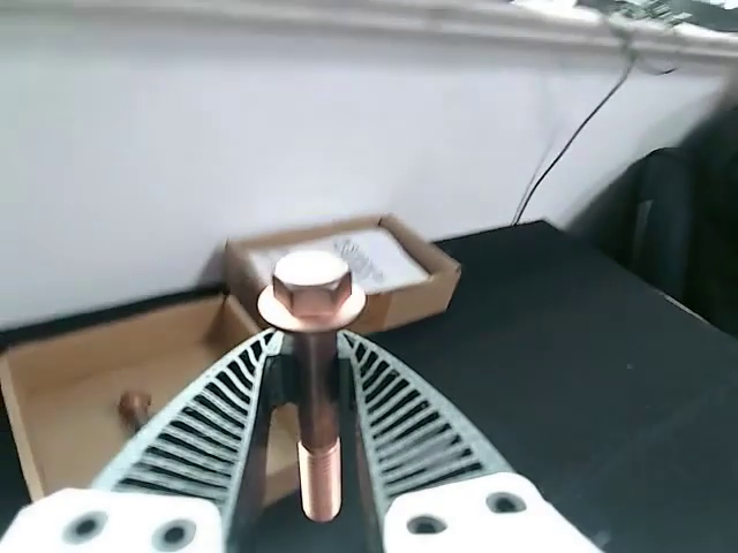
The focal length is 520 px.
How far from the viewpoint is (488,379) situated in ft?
1.586

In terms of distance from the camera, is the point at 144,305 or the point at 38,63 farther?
the point at 144,305

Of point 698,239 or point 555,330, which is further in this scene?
point 698,239

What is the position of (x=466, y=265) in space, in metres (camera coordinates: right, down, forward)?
(0.137, -0.004, 0.663)

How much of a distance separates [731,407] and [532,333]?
0.213 m

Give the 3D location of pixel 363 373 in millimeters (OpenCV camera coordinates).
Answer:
(1, 22, 108)

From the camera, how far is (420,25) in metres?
0.462

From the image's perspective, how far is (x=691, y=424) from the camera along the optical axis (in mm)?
501

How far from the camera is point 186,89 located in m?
0.369

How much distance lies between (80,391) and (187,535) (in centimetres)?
32.6

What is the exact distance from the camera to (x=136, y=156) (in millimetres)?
375

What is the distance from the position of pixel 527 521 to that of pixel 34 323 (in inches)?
16.69

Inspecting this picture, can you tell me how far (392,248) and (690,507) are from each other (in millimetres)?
343

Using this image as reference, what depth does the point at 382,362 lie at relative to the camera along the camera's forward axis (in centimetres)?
11.0

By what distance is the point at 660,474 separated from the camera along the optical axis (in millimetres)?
434

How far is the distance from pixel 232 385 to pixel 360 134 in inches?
16.43

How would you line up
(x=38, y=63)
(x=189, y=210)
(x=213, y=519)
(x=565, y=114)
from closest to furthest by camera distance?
(x=213, y=519) → (x=38, y=63) → (x=189, y=210) → (x=565, y=114)

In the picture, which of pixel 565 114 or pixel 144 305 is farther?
pixel 565 114

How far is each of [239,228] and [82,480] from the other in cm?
23.7

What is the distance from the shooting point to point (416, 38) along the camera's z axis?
47.0 cm

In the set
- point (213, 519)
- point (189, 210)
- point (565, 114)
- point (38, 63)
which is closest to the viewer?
point (213, 519)

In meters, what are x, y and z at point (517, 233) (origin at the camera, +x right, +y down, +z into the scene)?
(0.240, -0.054, 0.794)

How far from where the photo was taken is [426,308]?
53.2 centimetres
